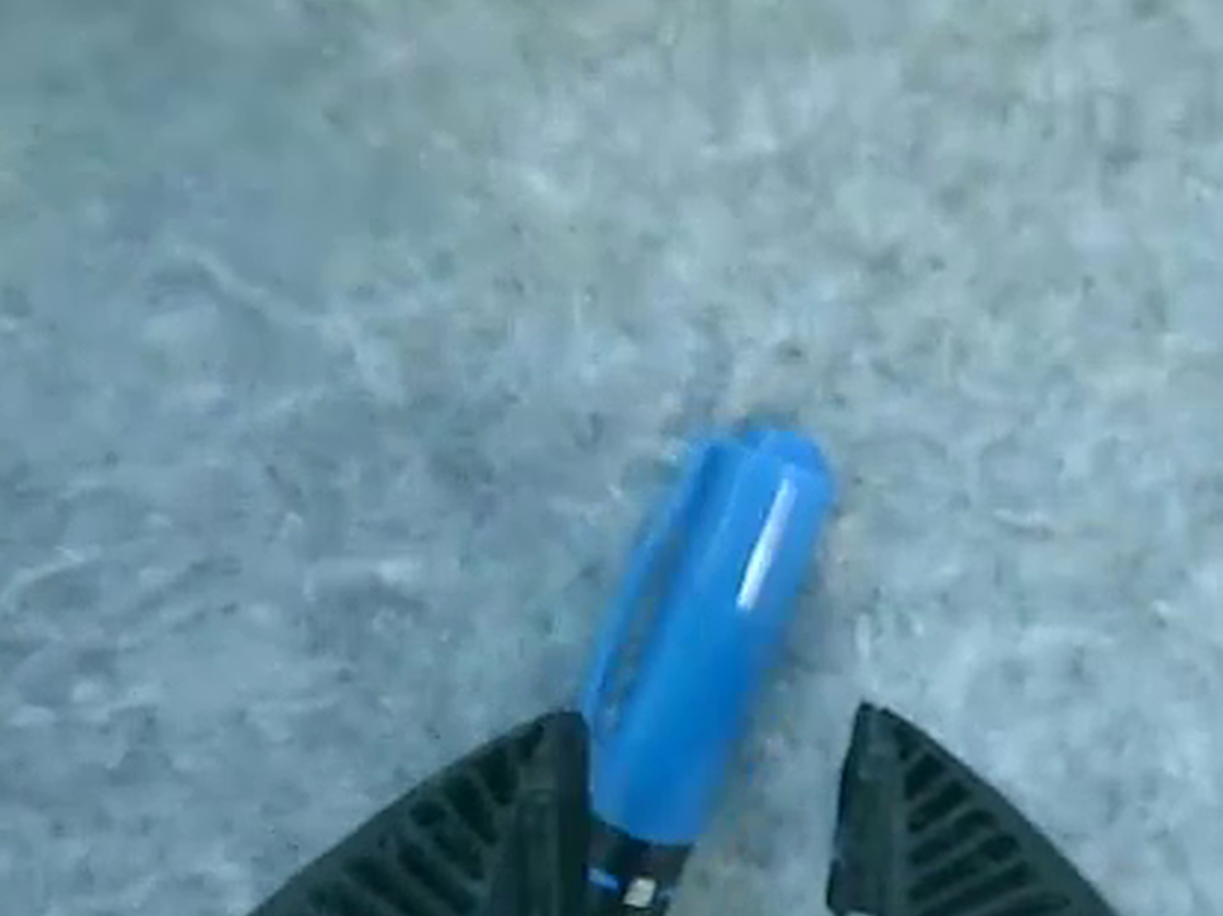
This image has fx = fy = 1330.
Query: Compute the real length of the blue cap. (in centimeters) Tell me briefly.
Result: 4.2 cm.
